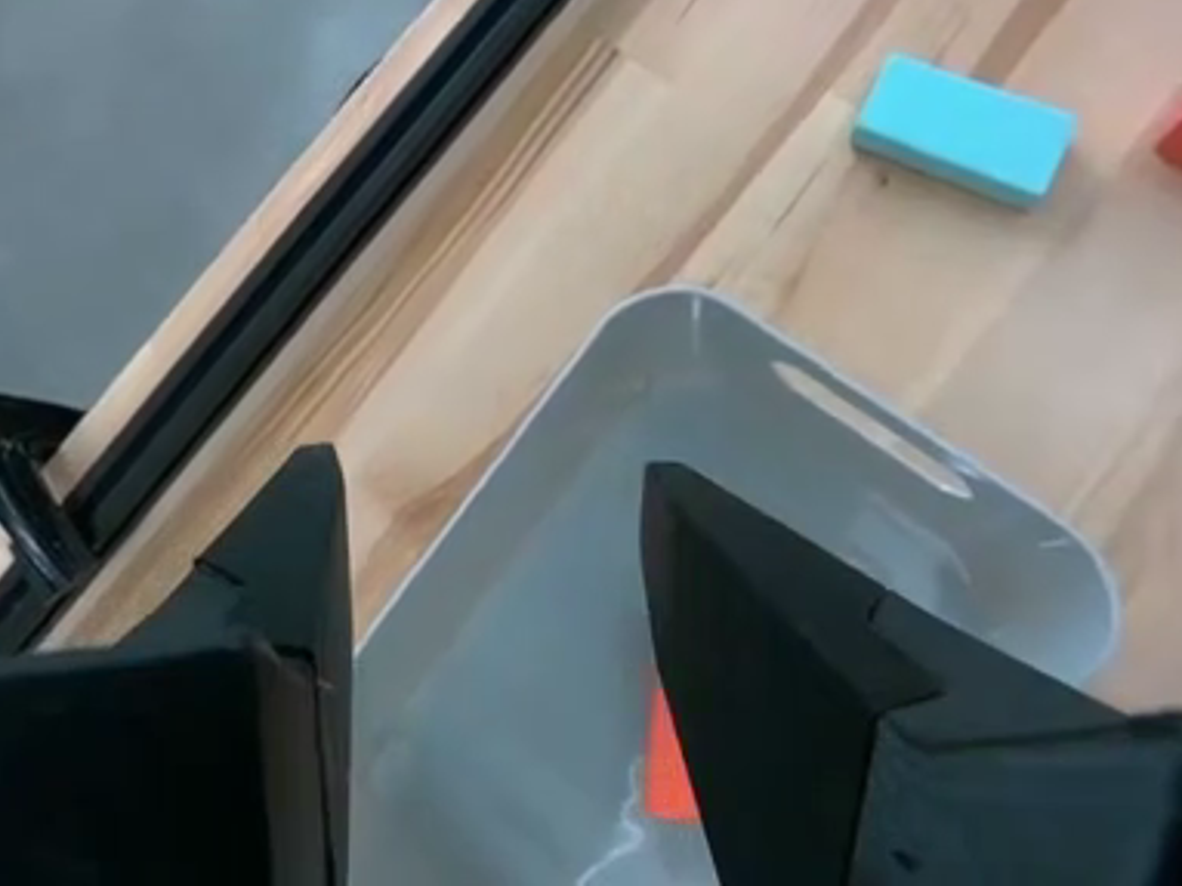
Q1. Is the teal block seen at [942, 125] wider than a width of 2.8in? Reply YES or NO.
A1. NO

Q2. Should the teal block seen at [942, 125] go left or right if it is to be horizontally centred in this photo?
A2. Left

